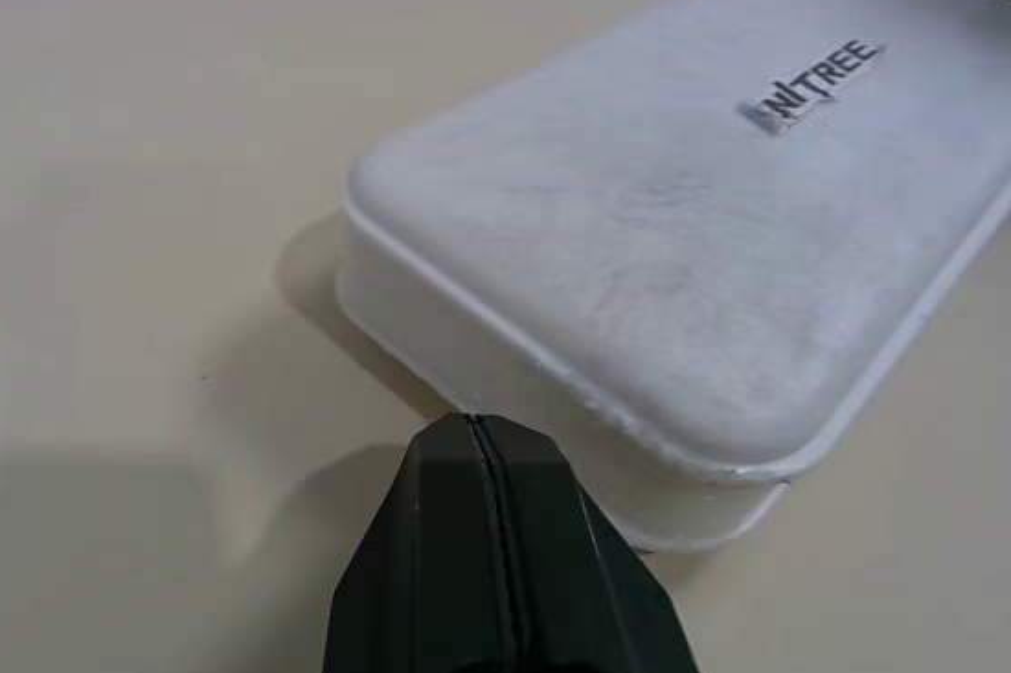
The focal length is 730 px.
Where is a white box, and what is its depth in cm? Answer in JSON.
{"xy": [670, 249], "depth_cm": 10.1}
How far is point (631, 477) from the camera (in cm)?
9.6
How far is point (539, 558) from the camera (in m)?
0.063
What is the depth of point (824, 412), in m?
0.088
